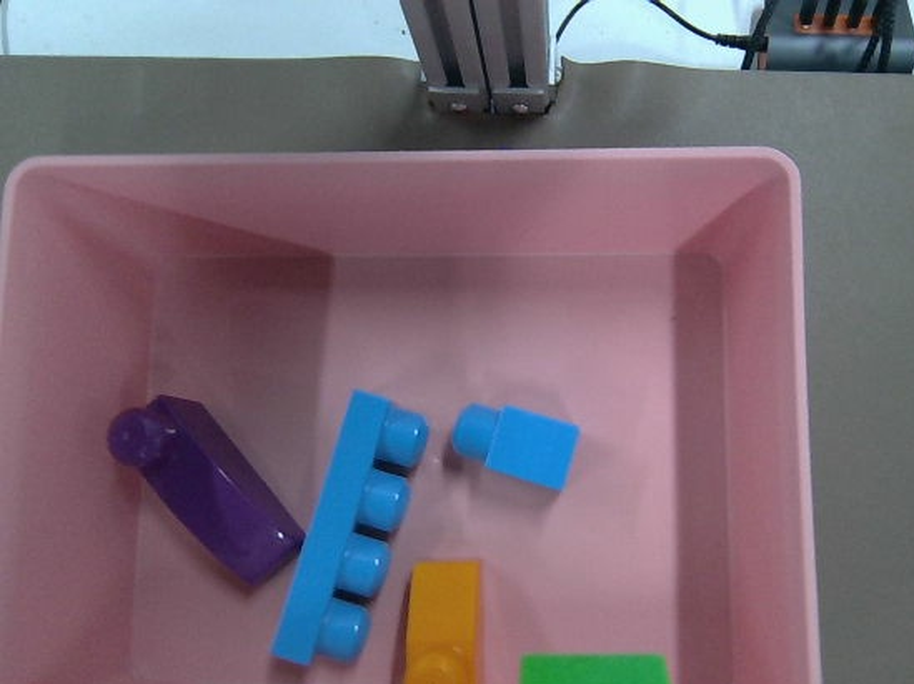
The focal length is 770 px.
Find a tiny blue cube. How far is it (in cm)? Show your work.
Location: (523, 445)
Opposite edges: (457, 426), (572, 458)
Apparent size = √((572 - 457)² + (458 - 426)²) = 119 px
Physical size ≈ 5.8 cm
Distance from the camera = focal length × physical size / apparent size = 770 × 5.8 / 119 = 37.5 cm
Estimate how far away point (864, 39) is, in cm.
49.1
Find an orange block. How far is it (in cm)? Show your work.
Location: (445, 586)
Opposite edges: (407, 638), (478, 640)
Apparent size = √((478 - 407)² + (640 - 638)²) = 71 px
Physical size ≈ 3.2 cm
Distance from the camera = focal length × physical size / apparent size = 770 × 3.2 / 71 = 34.7 cm
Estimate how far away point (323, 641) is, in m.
0.36
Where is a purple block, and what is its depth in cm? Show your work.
Location: (172, 440)
Opposite edges: (135, 408), (289, 560)
Apparent size = √((289 - 135)² + (560 - 408)²) = 216 px
Physical size ≈ 10.0 cm
Distance from the camera = focal length × physical size / apparent size = 770 × 10.0 / 216 = 35.6 cm
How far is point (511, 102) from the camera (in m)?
0.40
